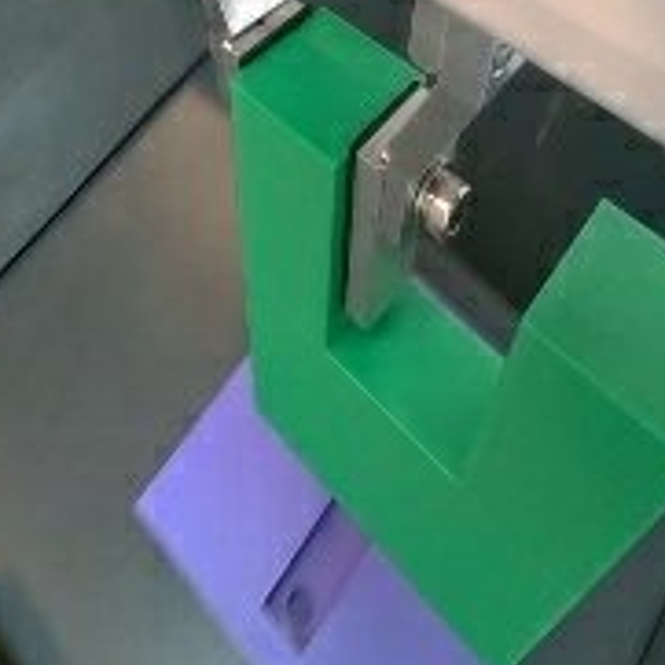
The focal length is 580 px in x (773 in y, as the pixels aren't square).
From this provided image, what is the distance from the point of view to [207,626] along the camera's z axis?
0.40 m

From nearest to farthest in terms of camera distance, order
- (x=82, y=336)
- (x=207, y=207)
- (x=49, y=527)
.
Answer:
(x=49, y=527), (x=82, y=336), (x=207, y=207)

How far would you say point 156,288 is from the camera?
49.2 cm

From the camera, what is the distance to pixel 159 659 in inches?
15.41

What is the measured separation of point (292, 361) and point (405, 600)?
0.754ft

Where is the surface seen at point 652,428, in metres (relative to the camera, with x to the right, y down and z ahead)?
(0.050, 0.011, 0.092)

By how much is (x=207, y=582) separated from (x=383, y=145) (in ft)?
0.98

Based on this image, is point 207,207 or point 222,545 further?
point 207,207

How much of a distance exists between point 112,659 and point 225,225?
0.28 m

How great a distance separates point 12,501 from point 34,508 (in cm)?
1.9

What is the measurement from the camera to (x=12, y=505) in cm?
42.5

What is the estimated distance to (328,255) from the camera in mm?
133

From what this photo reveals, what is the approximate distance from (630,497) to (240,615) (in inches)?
11.59

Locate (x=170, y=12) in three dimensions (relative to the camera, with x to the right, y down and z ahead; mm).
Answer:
(-160, -236, 560)

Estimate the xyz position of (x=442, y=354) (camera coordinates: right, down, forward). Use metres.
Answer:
(0.028, 0.004, 0.152)

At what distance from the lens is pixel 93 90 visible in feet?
1.72

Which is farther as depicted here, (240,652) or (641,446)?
(240,652)

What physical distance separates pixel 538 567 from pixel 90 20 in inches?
21.08

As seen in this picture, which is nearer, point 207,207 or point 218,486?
point 218,486

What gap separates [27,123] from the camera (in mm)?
495

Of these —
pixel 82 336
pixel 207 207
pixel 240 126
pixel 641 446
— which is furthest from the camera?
pixel 207 207

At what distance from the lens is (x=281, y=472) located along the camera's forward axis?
38.5 centimetres

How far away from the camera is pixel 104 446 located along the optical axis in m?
0.44
